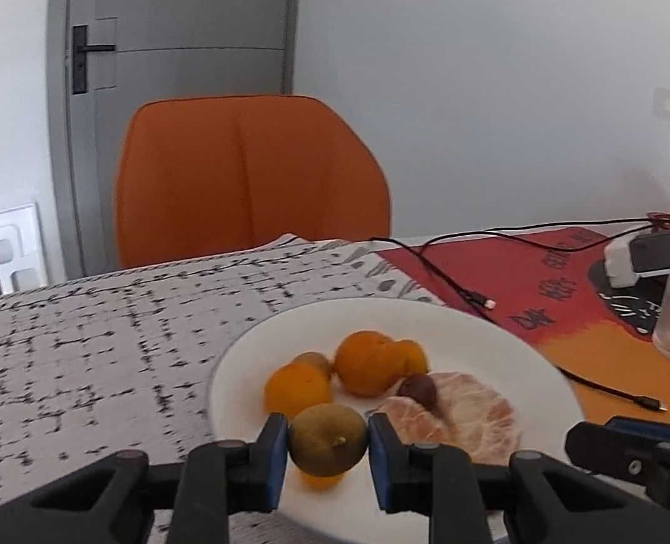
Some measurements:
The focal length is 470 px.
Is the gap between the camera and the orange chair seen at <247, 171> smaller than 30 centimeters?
no
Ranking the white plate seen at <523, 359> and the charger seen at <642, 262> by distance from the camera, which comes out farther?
charger
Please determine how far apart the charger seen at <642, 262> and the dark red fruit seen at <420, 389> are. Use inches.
16.0
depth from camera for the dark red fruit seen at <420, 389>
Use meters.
0.262
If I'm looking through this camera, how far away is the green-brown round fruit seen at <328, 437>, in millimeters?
128
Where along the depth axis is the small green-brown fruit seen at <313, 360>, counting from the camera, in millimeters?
272
